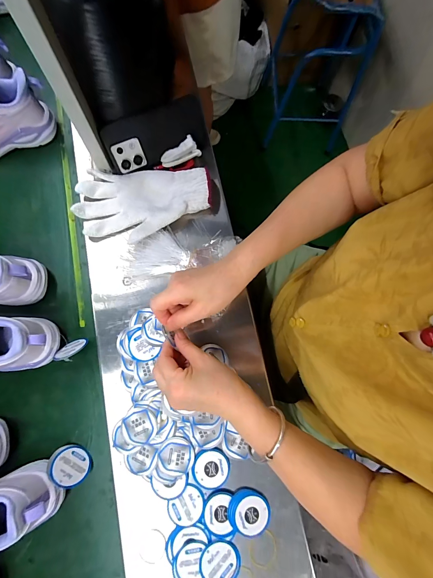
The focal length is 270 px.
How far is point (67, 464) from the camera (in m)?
0.372
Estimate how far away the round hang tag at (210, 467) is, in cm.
37.1
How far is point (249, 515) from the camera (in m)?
0.354
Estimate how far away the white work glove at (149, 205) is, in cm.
43.7
